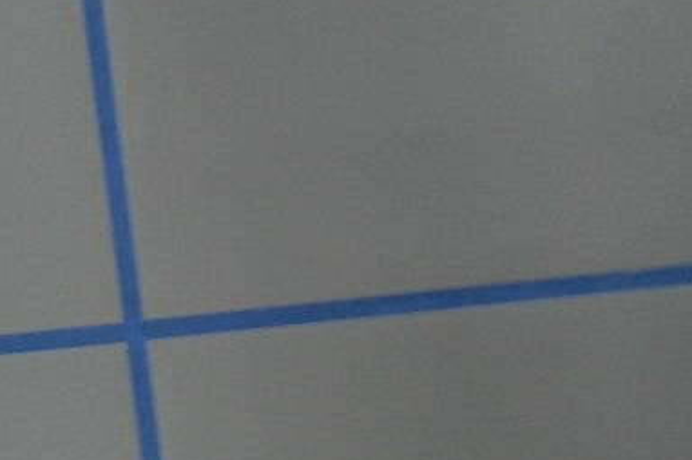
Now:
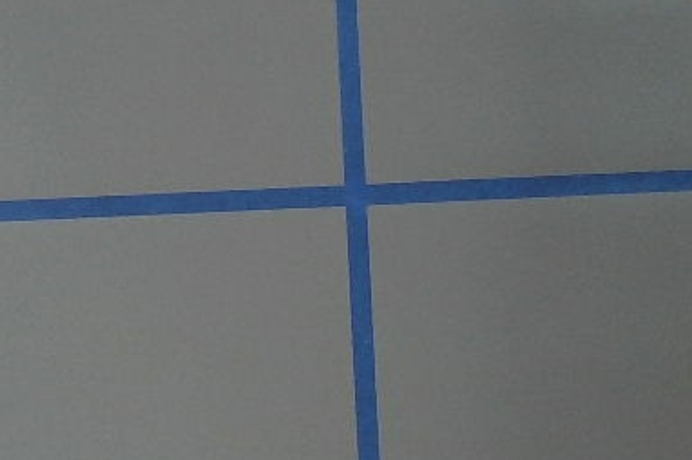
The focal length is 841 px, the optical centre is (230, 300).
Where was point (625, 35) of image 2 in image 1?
[390, 153]
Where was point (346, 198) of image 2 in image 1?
[127, 334]
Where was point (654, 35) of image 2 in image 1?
[419, 151]
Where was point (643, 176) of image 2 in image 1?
[415, 293]
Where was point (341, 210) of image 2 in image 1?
[123, 345]
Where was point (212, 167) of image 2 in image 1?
[0, 309]
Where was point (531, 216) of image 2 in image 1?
[307, 339]
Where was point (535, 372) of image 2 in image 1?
out of view
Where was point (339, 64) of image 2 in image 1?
[114, 201]
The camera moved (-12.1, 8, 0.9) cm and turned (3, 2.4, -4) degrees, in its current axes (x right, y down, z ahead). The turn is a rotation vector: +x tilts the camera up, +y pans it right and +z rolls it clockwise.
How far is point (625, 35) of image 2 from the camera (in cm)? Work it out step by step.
In image 1: (390, 153)
Lens distortion: small
With the camera's turn undone = (390, 153) rotated by (-3, -2.4, 4) degrees = (361, 209)
Disparity in x = 361 - 625 = -264 px
Pixels from centre = 361 - 230 = 131 px
Depth = (focal length * move right - pixels from centre * move ahead) / disparity = (841 * (-12.1) - 131 * 0.9) / (-264) = (-10176.1 - 117.9) / (-264) = -10294 / (-264) = 39.0 cm
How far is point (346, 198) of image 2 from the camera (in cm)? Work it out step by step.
In image 1: (127, 334)
Lens distortion: small
With the camera's turn undone = (127, 334) rotated by (-3, -2.4, 4) degrees = (87, 370)
Disparity in x = 87 - 346 = -259 px
Pixels from centre = 87 - 230 = -143 px
Depth = (focal length * move right - pixels from centre * move ahead) / disparity = (841 * (-12.1) - (-143) * 0.9) / (-259) = (-10176.1 - (-128.7)) / (-259) = -10047.4 / (-259) = 38.8 cm
